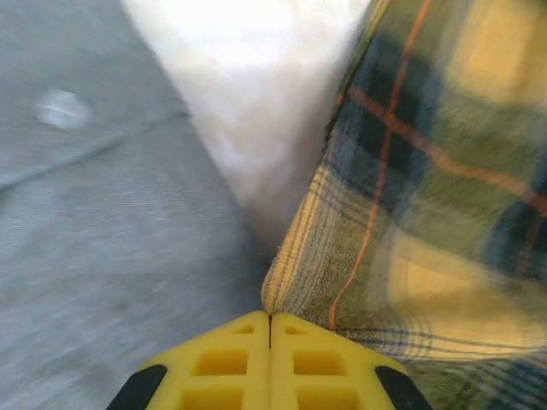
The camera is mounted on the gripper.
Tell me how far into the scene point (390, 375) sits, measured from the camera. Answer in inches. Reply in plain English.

The z-distance from the camera to point (390, 375) is 2.4 inches.

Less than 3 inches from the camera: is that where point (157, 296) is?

no

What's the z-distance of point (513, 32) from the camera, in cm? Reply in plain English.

Point (513, 32) has a depth from the camera of 16.4 centimeters.

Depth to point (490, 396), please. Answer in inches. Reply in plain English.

In camera coordinates, point (490, 396) has a depth of 5.8 inches.

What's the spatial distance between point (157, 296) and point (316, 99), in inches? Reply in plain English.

The distance from point (157, 296) to point (316, 99) is 4.1 inches.

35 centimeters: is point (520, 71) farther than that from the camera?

no

